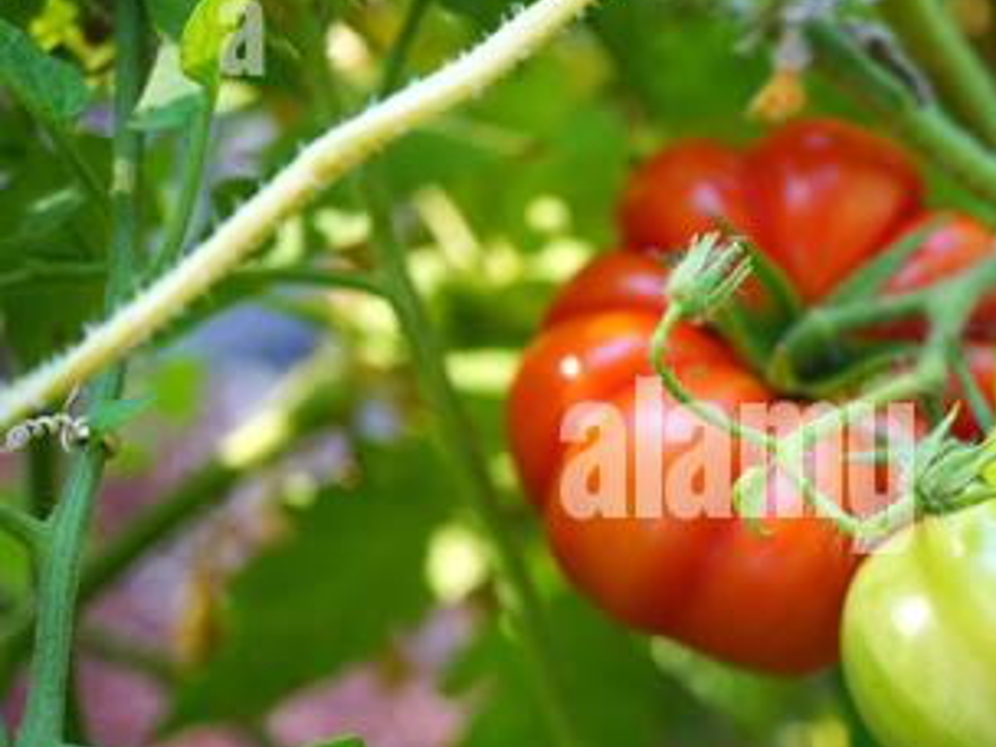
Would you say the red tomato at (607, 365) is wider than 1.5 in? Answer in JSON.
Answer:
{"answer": true}
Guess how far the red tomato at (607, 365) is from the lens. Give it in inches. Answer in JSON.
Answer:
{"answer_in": 22.0}
